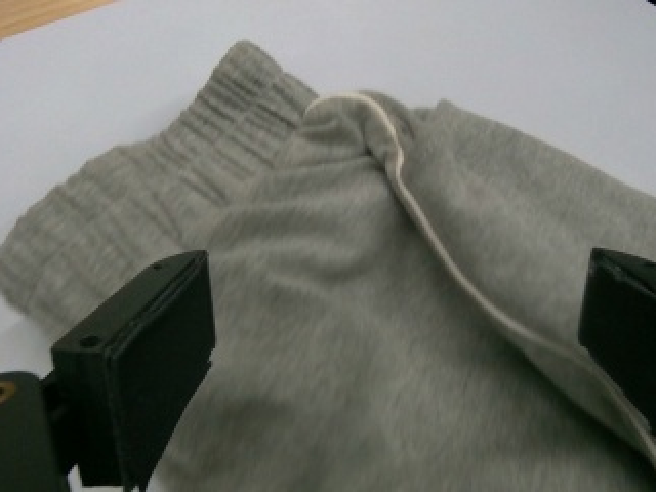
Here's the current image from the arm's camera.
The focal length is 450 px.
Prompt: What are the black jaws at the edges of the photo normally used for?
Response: Gripping and holding objects.

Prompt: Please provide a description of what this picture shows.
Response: A grey garment with a gathered elastic edge and a thin white line of trim lies on a white surface, with the black jaws of a gripper visible on either side.

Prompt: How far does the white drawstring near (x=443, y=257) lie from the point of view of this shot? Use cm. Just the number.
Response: 18.0

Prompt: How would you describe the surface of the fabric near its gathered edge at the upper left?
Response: It is bunched into many narrow ridges and folds.

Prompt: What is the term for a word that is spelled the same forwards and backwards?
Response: Such a word is called a palindrome.

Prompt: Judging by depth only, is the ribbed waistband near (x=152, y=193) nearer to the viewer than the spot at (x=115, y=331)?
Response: no

